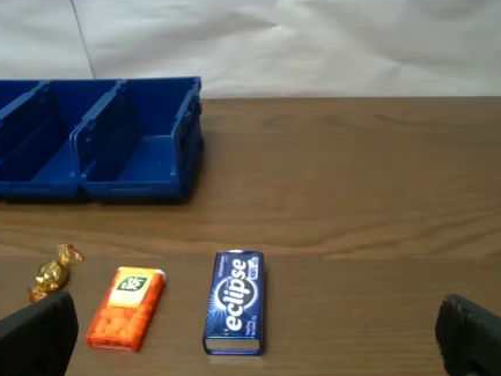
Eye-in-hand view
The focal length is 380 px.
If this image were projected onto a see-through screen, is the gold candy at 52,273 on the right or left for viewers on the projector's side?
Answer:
left
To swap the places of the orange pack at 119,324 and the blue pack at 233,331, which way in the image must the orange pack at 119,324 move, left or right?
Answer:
right
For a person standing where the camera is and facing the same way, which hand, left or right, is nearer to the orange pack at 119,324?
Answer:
left
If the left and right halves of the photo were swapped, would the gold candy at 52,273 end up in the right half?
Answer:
yes
